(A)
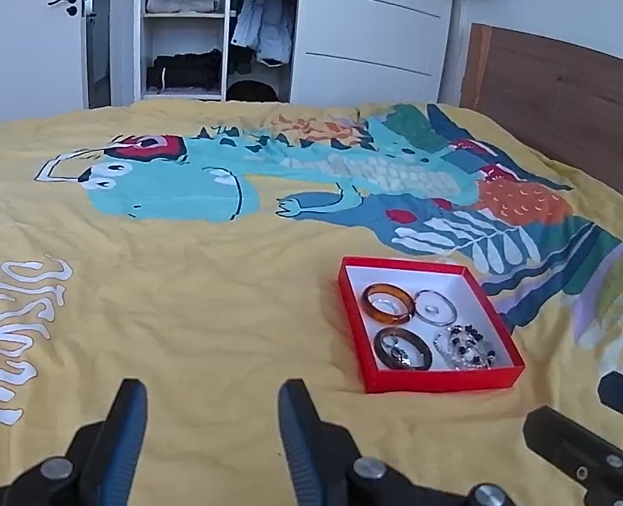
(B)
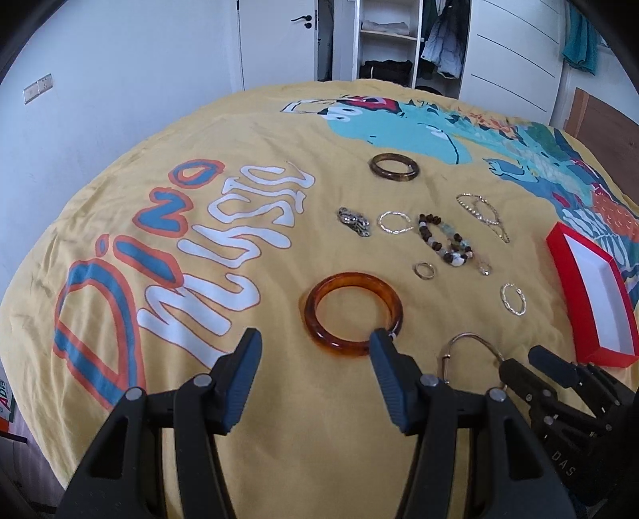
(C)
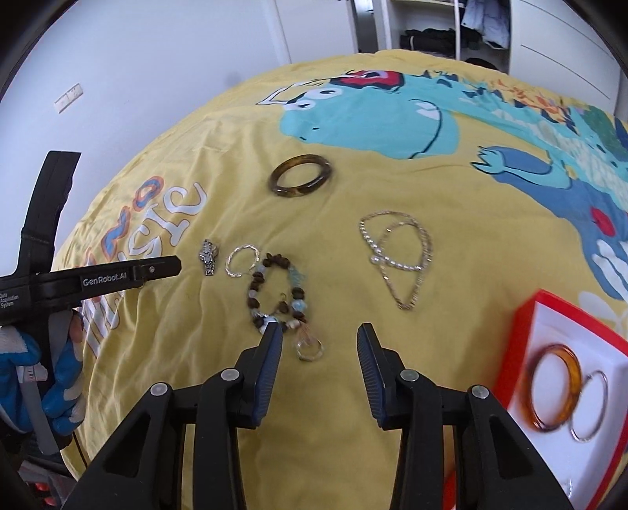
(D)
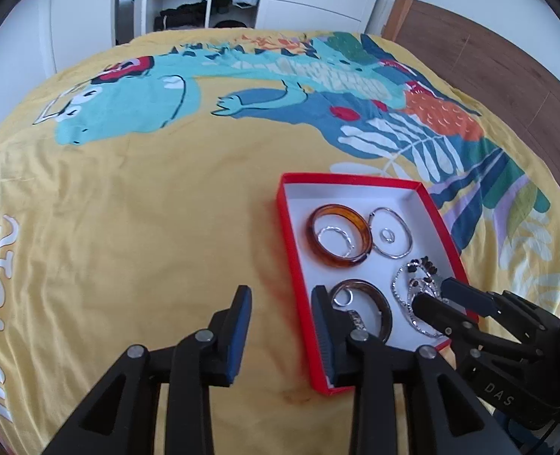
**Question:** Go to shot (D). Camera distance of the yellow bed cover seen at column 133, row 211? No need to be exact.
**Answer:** 22 cm

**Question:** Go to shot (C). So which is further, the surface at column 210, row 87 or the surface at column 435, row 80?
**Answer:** the surface at column 210, row 87

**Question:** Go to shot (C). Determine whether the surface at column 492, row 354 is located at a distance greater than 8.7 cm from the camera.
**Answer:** yes

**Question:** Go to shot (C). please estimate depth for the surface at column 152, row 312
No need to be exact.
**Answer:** 21 cm

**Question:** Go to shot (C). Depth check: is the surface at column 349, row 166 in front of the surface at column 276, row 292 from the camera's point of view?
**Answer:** no

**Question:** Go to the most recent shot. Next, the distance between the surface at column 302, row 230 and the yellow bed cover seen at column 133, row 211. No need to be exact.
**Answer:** 19 cm

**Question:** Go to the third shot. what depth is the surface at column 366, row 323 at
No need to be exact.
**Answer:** 11 cm

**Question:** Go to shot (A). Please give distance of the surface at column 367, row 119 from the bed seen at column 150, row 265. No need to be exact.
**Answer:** 102 cm

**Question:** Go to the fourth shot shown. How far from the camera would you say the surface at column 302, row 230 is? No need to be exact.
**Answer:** 24 cm

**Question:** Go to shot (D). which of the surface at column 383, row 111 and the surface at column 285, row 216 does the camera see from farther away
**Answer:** the surface at column 383, row 111

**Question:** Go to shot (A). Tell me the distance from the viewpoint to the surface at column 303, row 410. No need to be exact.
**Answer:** 10 cm

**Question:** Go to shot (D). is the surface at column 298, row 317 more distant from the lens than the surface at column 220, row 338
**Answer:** yes

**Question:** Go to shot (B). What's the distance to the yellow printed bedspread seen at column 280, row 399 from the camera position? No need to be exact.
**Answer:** 14 cm

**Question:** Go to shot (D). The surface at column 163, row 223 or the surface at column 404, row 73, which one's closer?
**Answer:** the surface at column 163, row 223

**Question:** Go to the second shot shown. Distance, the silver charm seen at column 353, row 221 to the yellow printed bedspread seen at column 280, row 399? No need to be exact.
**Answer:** 19 cm

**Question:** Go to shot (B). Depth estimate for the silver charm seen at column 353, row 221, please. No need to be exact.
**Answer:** 26 cm

